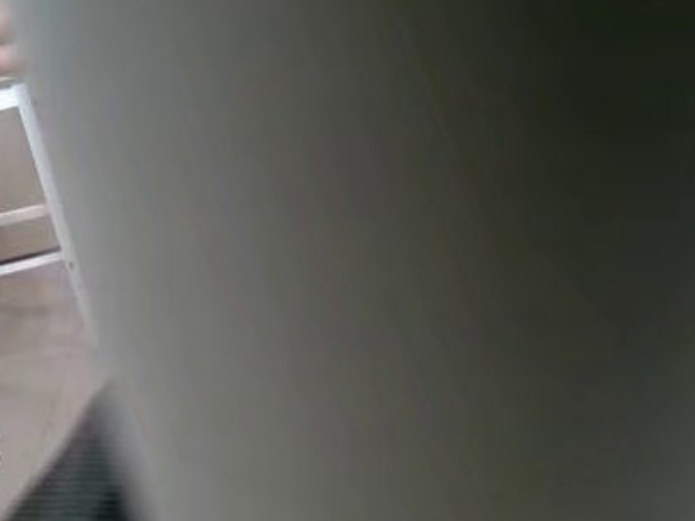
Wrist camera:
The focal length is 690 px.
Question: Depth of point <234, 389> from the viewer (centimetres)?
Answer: 5.9

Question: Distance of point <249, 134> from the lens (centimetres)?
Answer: 6.2

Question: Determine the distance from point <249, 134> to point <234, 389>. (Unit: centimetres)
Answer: 2.3

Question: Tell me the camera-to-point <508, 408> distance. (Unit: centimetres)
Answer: 5.0

